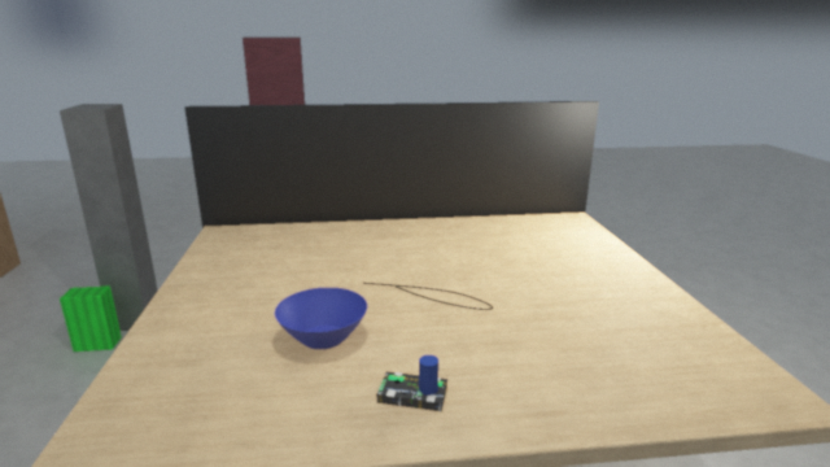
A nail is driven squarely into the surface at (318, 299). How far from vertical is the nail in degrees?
About 58°
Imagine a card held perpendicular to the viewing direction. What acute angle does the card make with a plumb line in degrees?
About 21°
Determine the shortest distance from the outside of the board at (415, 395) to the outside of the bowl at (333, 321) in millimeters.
About 102 mm
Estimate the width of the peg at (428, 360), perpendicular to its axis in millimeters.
About 30 mm
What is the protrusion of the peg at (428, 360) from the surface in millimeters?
About 52 mm
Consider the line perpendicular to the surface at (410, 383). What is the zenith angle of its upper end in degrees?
About 0°
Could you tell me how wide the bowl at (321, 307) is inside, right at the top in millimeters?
About 163 mm
